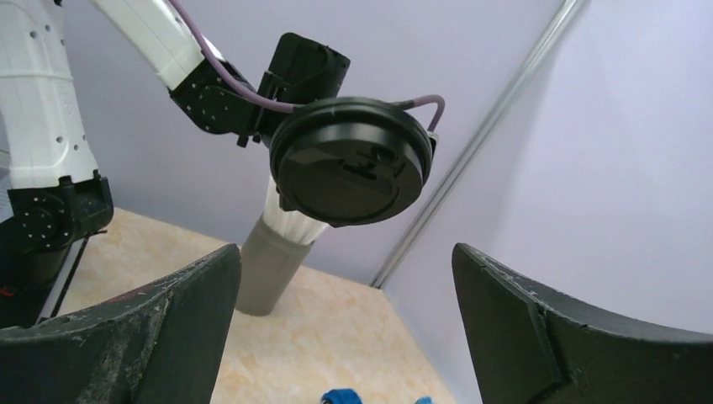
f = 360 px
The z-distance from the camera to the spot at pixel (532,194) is 811 millimetres.
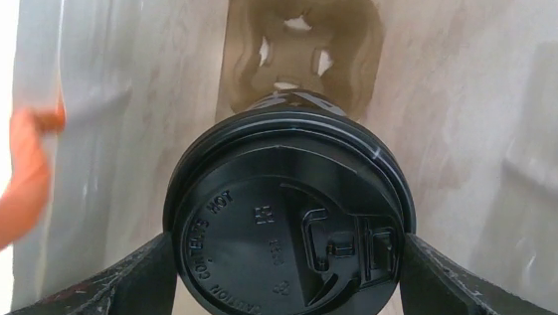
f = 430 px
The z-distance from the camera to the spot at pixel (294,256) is 141 millimetres.
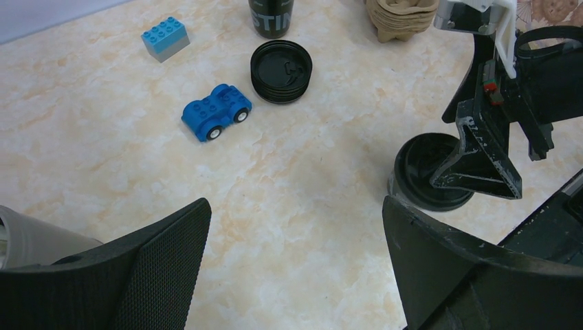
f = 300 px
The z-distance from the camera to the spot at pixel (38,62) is 487 millimetres.
